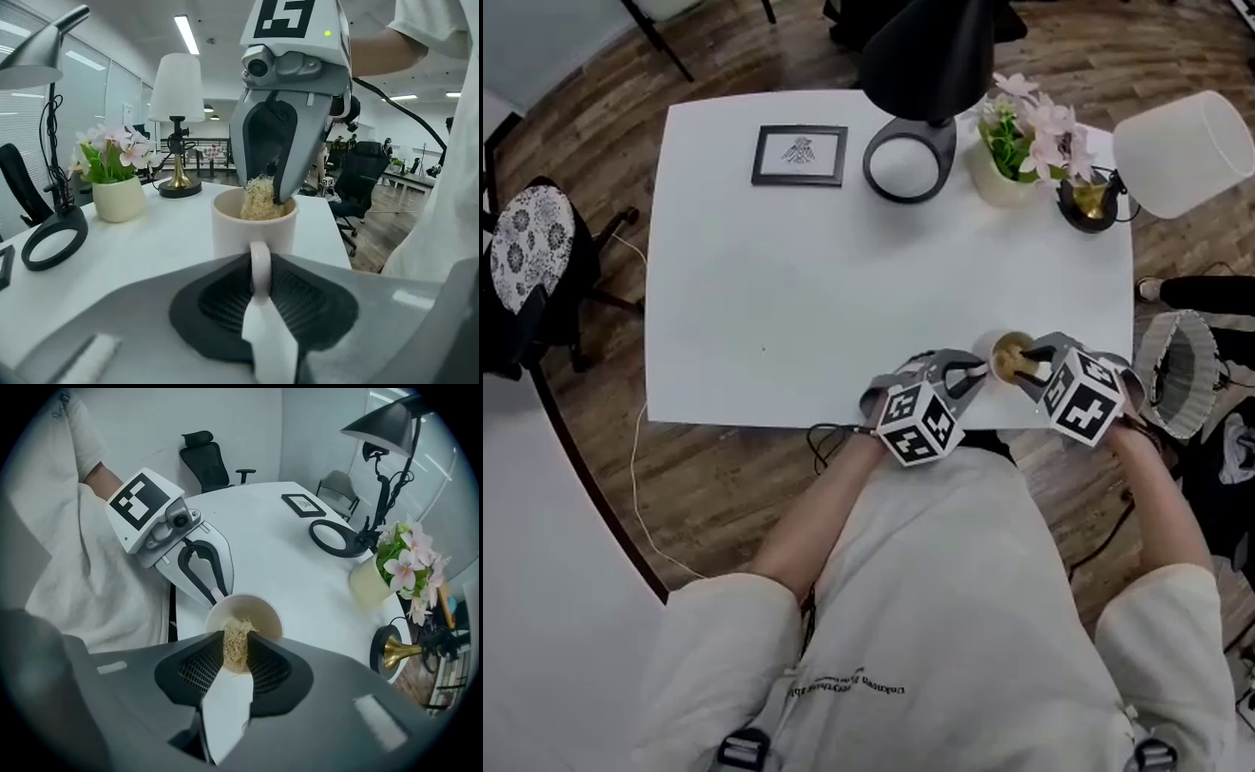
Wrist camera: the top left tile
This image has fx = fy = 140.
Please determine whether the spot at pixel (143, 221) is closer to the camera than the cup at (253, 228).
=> Nope
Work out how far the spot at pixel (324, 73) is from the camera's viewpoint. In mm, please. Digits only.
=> 81
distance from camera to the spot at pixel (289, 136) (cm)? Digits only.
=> 10.7
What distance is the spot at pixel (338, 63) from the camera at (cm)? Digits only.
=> 7.2
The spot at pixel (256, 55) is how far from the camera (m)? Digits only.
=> 0.087
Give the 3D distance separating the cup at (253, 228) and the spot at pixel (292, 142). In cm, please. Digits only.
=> 7.7
